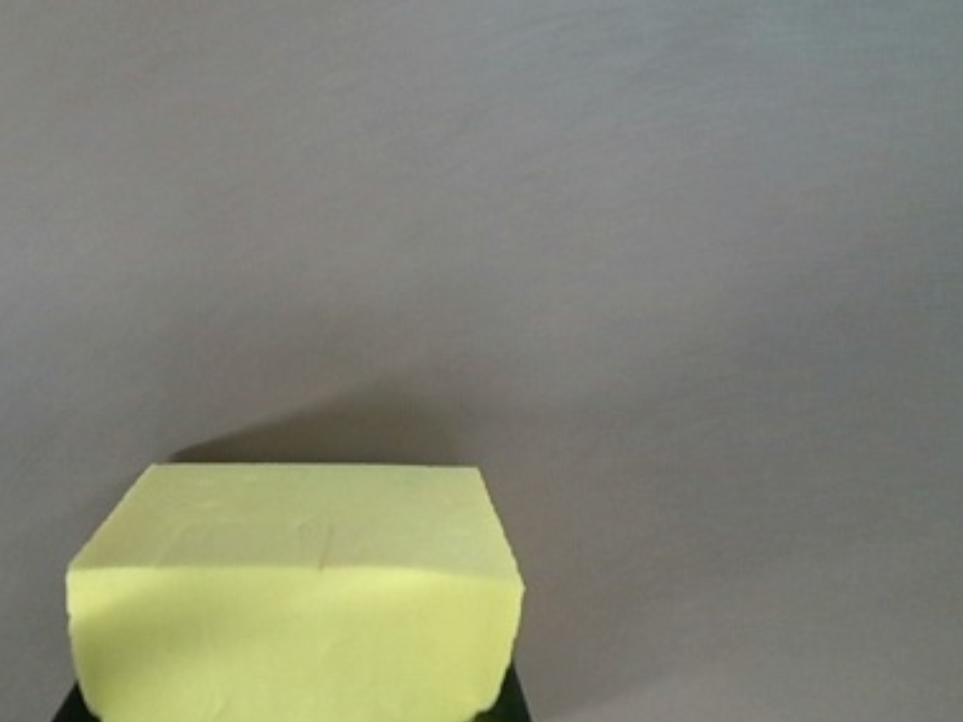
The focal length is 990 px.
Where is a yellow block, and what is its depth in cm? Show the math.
Location: (293, 631)
Edge pixels: (92, 704), (486, 704)
Span in pixels = 486 − 92 = 394 px
Actual span ≈ 5.3 cm
Depth = focal length × actual span / span in pixels = 990 × 5.3 / 394 = 13.3 cm
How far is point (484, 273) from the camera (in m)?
0.187
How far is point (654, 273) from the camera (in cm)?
18.7
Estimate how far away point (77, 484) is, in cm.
19.3
